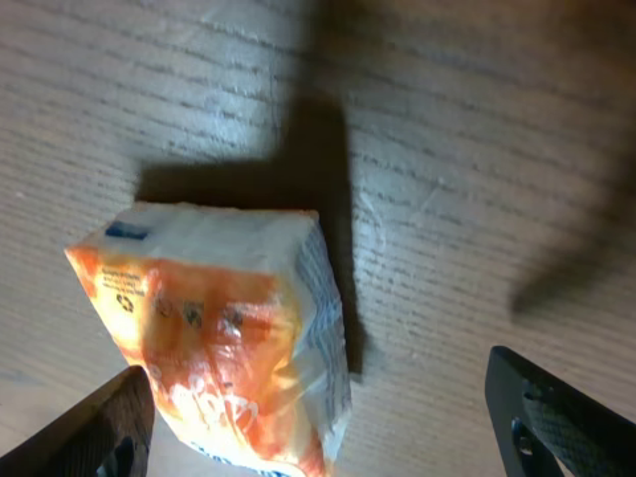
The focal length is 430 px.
**Let me know the depth of the spot at pixel [171, 207]. [millimeters]**
100

**What's the camera depth reading for the spot at pixel [237, 149], in millimeters?**
92

**So how far away from us is the spot at pixel [561, 223] in this picture, in millimeters?**
86

**I want to know how far the spot at pixel [443, 146] is from the camera. [millimeters]**
82

**200 mm — is the spot at pixel [139, 412] closer than that to the camera? Return a boolean.**
True

**Quick sanity check: the spot at pixel [208, 327] more than 140 mm out from the camera? Return a boolean.**
False

